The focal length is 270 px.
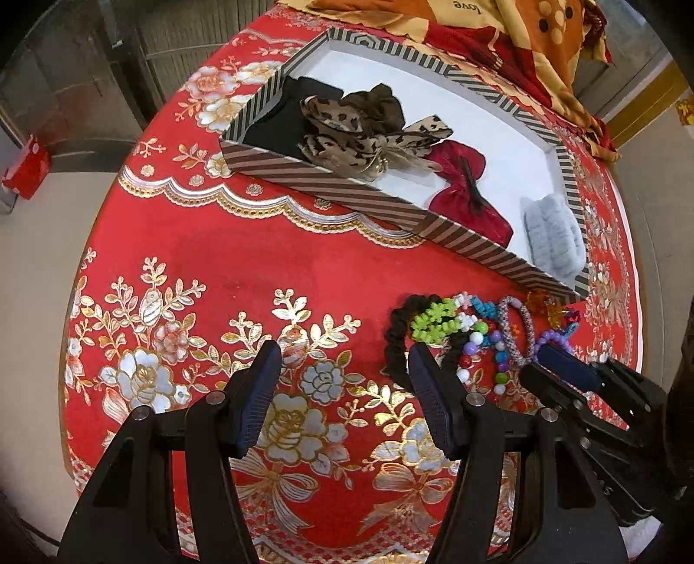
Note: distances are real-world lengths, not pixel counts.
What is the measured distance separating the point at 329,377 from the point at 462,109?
31.1 centimetres

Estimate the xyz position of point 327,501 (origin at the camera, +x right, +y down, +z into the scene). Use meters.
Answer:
(-0.011, 0.149, 0.138)

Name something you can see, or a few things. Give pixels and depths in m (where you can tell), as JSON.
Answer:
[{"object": "tray", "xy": [329, 182], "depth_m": 0.159}, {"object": "leopard bow", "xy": [359, 134], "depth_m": 0.141}, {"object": "grey fluffy scrunchie", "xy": [551, 234], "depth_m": 0.182}, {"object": "red box", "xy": [24, 173]}, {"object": "red bow", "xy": [464, 191], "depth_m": 0.190}]

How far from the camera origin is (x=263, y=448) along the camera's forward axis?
14.1cm

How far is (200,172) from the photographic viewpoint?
0.176 meters

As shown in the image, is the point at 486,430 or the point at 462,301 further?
the point at 462,301

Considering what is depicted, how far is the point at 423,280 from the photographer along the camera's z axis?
0.184m

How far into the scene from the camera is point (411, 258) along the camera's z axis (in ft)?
0.611

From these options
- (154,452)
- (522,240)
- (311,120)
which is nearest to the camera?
(154,452)

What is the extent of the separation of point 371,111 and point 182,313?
0.621 feet

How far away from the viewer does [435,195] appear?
0.190 m

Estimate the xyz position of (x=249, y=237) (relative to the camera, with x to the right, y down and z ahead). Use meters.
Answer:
(-0.063, -0.031, 0.171)

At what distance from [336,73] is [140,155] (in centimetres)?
21.2

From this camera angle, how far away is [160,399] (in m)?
0.136

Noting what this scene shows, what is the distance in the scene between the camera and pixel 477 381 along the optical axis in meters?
0.173

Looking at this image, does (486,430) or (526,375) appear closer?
(486,430)

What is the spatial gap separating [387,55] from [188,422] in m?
0.365

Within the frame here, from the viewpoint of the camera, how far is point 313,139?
0.465 feet
